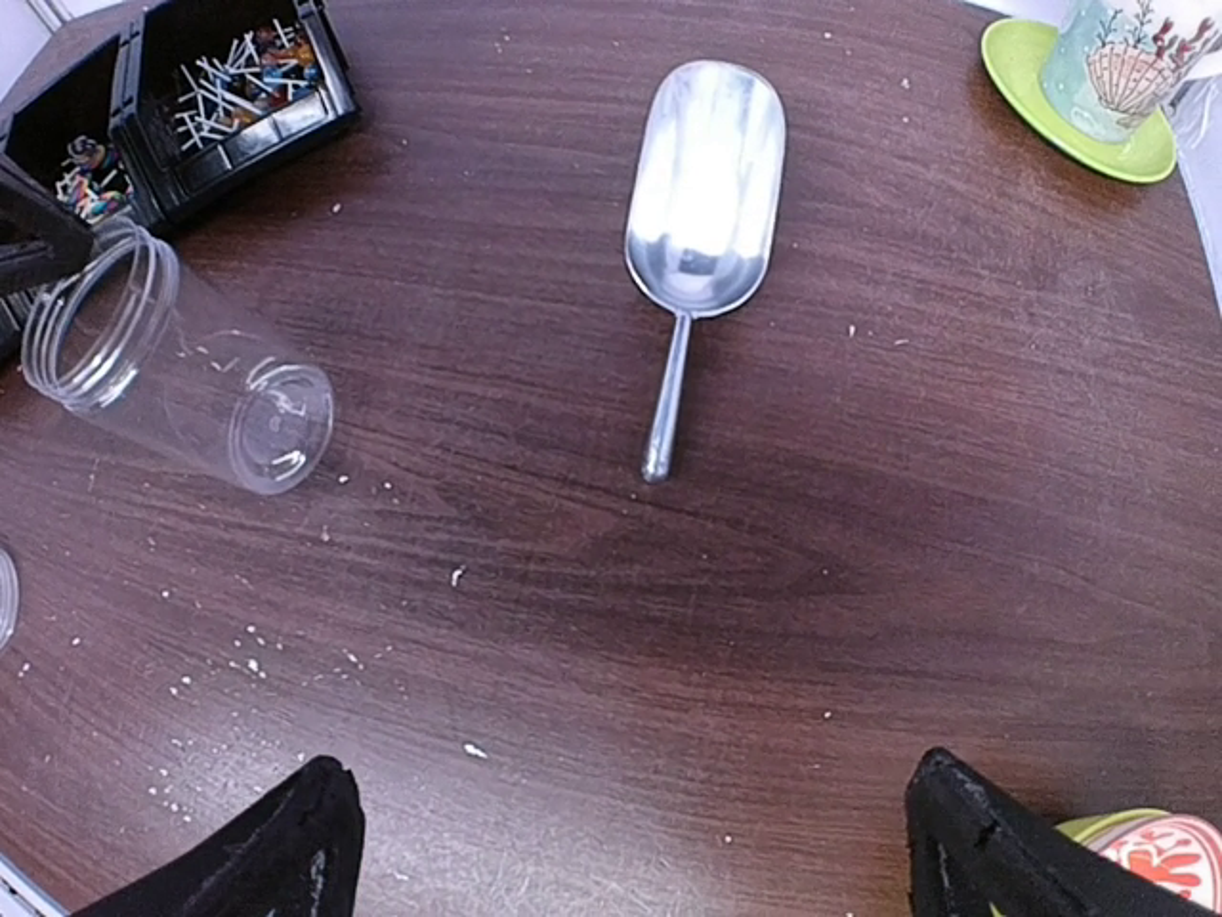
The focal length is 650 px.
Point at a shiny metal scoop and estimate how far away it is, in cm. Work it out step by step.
Pixel: (701, 214)
Opposite edges: (627, 263), (761, 284)
Apparent size = √((761 - 627)² + (284 - 263)²) = 136 px
True size ≈ 5.3 cm
Distance = focal length × true size / apparent size = 650 × 5.3 / 136 = 25.3 cm
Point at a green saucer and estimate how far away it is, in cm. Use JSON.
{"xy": [1016, 46], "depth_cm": 31.6}
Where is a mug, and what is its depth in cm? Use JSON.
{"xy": [1121, 56], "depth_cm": 23.7}
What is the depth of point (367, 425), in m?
0.266
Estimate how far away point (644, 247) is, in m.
0.243
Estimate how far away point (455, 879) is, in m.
0.209
